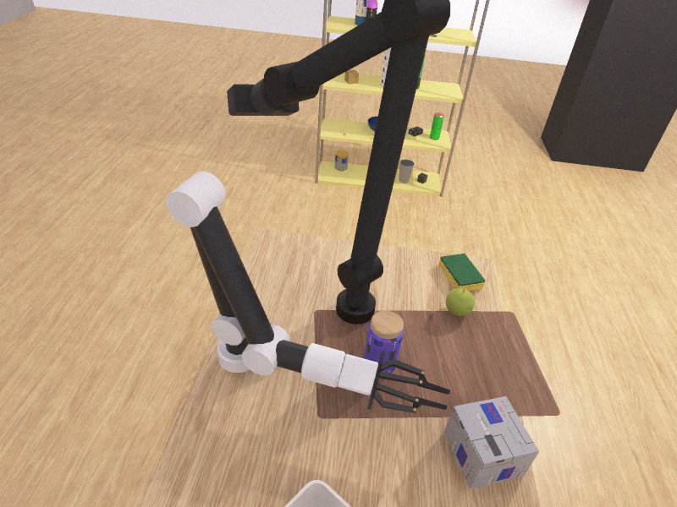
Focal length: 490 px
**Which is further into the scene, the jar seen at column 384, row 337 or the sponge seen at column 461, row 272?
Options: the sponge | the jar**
the sponge

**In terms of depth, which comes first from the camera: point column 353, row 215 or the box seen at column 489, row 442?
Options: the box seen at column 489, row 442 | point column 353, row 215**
the box seen at column 489, row 442

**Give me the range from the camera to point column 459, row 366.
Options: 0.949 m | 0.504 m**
0.949 m

